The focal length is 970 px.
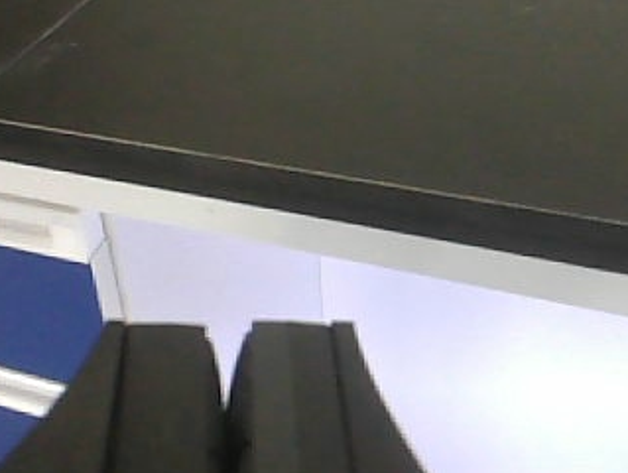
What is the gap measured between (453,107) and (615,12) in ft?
0.384

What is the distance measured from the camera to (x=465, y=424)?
1.001m

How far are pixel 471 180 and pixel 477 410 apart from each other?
63.3 cm

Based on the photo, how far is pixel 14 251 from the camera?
0.546 meters

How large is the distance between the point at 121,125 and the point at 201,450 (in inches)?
14.05

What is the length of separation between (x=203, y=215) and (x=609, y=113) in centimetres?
17.9

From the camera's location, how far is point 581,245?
1.228 ft

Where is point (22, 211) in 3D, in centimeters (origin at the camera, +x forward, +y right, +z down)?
(52.3, -15.9, -1.3)

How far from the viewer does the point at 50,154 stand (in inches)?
17.72

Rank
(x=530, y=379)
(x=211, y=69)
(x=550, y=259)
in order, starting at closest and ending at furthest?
(x=550, y=259) → (x=211, y=69) → (x=530, y=379)

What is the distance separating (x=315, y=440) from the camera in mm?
93

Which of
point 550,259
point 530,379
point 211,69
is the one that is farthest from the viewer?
point 530,379

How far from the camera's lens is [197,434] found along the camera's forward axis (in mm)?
96

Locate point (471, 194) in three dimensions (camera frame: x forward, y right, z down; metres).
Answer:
(0.379, 0.060, -0.017)

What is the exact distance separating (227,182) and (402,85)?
0.308 ft

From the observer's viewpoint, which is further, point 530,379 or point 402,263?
point 530,379

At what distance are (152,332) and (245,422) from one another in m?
0.020

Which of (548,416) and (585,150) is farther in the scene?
(548,416)

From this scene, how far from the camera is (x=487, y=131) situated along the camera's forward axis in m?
0.412

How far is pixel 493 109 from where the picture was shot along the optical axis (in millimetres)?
424

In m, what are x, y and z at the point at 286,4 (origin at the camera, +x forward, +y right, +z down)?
(0.519, -0.015, -0.125)

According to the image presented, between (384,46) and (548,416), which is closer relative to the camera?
(384,46)

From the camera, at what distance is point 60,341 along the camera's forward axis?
58.5 centimetres
